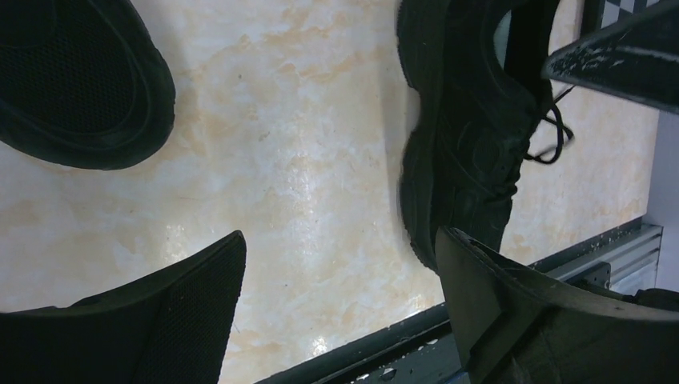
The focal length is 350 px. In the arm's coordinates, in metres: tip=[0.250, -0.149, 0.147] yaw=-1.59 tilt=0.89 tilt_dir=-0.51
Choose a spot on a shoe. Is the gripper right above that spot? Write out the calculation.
Shoe: at (487, 103)
Spot straight below the gripper: (257, 200)
Error right in the picture ≈ 0.143 m
Error up in the picture ≈ 0.071 m
Picture right, in the arm's axes = (cos(yaw), sin(yaw)) = (cos(-1.59), sin(-1.59)) = (-0.019, -1.000)
Picture up, in the arm's axes = (-sin(yaw), cos(yaw)) = (1.000, -0.019)
Move = error right × picture right + error up × picture up = 0.143 × (-0.019, -1.000) + 0.071 × (1.000, -0.019) = (0.068, -0.144) m
New position = tip + move = (0.250, -0.149) + (0.068, -0.144) = (0.318, -0.293) m
Distance to move = √(0.068² + (-0.144)²) = 0.159 m
Lined up (within 0.02 m)? 0.159 ≥ 0.02, so no
